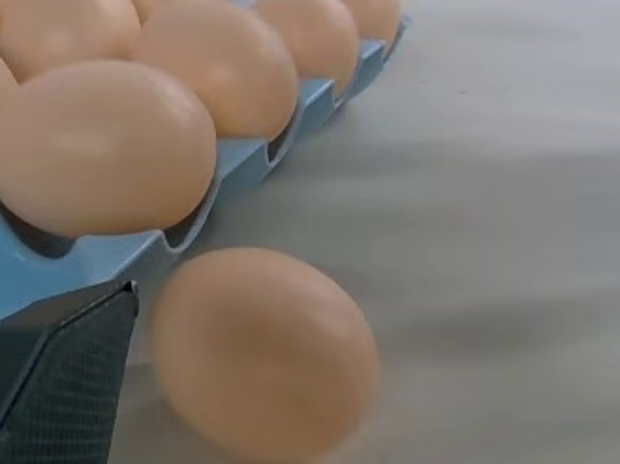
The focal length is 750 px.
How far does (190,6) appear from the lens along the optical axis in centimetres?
20.6

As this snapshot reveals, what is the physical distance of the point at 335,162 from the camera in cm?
25.4

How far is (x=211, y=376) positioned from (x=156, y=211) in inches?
1.62

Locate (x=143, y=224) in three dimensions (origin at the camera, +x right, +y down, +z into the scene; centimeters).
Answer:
(-3.6, -0.2, 16.3)

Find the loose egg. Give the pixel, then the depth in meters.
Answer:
(263,352), 0.139 meters

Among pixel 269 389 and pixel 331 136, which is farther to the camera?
pixel 331 136

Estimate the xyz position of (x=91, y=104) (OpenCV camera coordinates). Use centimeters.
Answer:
(-4.6, -2.7, 15.7)

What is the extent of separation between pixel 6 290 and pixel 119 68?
0.176 feet

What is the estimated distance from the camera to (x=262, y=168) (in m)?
0.207

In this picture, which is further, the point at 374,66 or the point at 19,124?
the point at 374,66

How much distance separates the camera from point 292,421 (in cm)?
14.0

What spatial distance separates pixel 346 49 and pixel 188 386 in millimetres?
135

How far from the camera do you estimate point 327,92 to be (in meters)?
0.231

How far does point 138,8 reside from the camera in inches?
9.63

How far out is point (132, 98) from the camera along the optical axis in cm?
15.8

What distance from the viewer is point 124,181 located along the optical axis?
157mm

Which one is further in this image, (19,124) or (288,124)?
(288,124)
